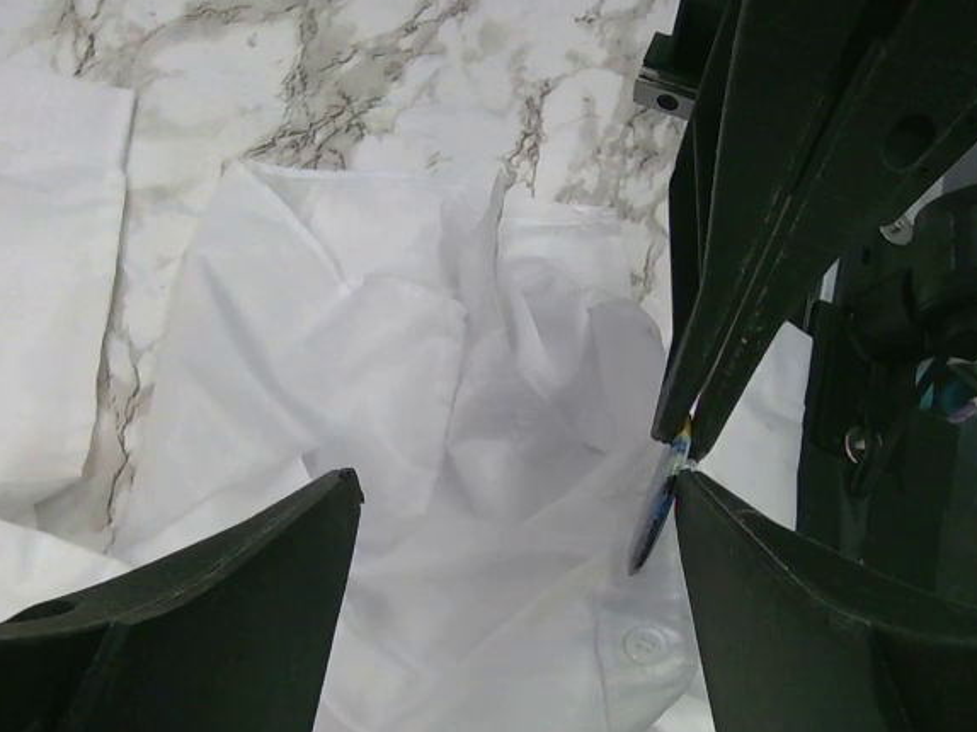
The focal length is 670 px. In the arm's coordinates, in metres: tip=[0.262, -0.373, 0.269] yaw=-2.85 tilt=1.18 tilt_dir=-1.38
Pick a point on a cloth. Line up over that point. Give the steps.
Cloth: pixel (58, 126)
Going straight down, the gripper lands at: (439, 554)
Error right in the picture: about -0.228 m
Error up in the picture: about 0.239 m
Picture right, in the arm's axes = (cos(yaw), sin(yaw)) = (cos(-2.85), sin(-2.85)) = (-0.958, -0.287)
Picture up, in the arm's axes = (-sin(yaw), cos(yaw)) = (0.287, -0.958)
Move = error right * picture right + error up * picture up = -0.228 * (-0.958, -0.287) + 0.239 * (0.287, -0.958) = (0.287, -0.164) m
New position = tip + move = (0.262, -0.373) + (0.287, -0.164) = (0.549, -0.537) m
Distance to move = sqrt(0.287^2 + (-0.164)^2) = 0.331 m
Lined up before the move (within 0.02 m)? 0.331 >= 0.02, so no
